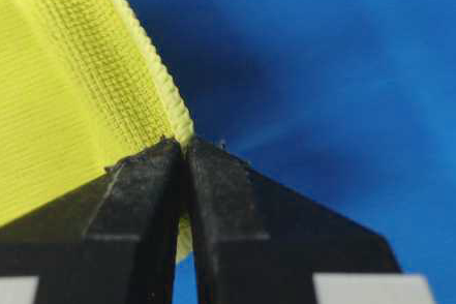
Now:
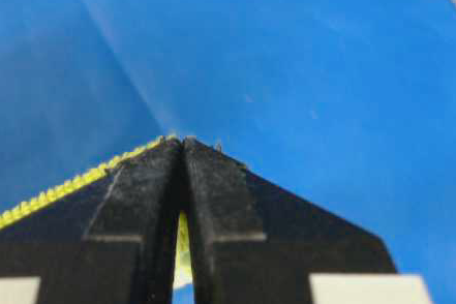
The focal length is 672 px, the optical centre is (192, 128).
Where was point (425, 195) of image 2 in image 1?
out of view
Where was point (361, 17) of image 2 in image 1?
out of view
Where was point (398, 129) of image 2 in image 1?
out of view
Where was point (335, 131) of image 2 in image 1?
out of view
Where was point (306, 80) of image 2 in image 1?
out of view
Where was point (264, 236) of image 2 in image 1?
on the gripper
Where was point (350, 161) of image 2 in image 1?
out of view
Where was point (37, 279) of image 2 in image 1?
on the gripper
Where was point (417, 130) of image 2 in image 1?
out of view
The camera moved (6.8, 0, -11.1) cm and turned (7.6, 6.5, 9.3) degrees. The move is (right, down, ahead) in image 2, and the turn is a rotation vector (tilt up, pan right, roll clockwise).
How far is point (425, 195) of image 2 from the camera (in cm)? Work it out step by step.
In image 1: out of view, so can't triangulate
Depth ≈ 33.5 cm
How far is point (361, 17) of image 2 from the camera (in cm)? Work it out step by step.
In image 1: out of view, so can't triangulate
Depth ≈ 36.0 cm
